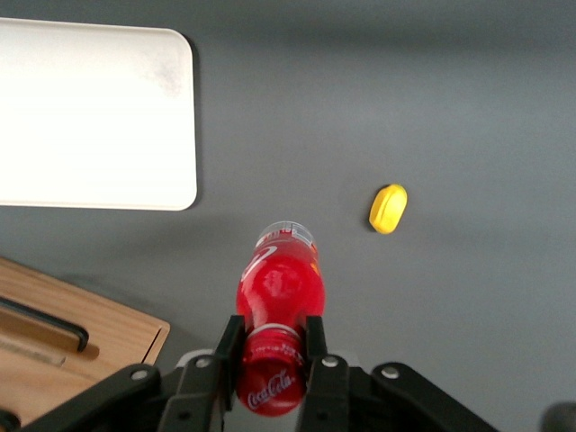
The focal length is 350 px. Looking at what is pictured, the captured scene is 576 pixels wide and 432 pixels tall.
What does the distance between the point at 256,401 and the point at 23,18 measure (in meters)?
0.599

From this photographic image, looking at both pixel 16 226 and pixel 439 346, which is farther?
pixel 439 346

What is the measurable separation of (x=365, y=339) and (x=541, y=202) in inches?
15.61

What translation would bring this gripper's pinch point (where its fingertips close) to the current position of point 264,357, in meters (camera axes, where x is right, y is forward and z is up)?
(0.000, -0.033, 0.004)

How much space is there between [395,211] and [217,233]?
0.952ft

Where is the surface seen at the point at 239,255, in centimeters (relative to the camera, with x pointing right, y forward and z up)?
(-8.9, 59.1, -6.6)

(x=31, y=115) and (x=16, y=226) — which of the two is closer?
(x=31, y=115)

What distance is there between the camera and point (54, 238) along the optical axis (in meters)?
0.562

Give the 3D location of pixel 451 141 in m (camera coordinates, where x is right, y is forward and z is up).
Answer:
(0.257, 0.557, 0.121)

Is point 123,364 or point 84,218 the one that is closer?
point 123,364

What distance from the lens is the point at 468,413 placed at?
84mm

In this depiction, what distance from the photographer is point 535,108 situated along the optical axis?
551mm

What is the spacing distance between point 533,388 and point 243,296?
0.830 metres

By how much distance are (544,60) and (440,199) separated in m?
0.258

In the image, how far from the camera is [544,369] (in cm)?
71.0

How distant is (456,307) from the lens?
0.651m

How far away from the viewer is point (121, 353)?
0.515 meters

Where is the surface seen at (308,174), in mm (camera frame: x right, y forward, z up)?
(26, 558, 68)

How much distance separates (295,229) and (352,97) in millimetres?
359

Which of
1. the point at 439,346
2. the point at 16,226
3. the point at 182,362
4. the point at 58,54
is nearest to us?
the point at 182,362

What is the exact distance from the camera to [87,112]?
1.667 feet

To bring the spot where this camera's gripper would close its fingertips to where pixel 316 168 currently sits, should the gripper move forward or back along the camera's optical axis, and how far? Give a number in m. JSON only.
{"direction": "forward", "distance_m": 0.402}

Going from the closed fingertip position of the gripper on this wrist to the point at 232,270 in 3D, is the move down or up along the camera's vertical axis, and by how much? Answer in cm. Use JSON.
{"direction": "down", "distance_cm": 4.0}

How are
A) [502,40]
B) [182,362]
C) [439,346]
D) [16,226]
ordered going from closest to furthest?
[182,362], [502,40], [16,226], [439,346]

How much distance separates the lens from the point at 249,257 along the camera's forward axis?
0.594 metres

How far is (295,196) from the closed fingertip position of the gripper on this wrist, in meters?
0.422

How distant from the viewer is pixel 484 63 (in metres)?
0.525
